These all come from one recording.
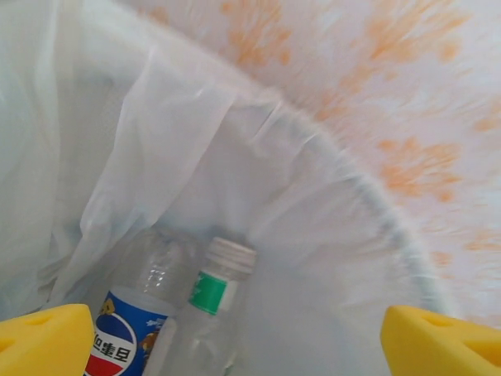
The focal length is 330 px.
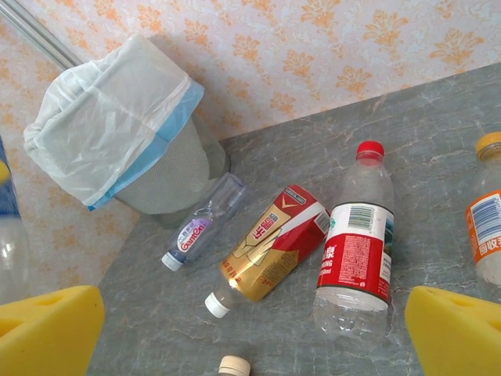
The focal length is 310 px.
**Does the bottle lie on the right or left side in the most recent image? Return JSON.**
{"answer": "right"}

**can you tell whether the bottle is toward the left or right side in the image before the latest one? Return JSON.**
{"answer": "left"}

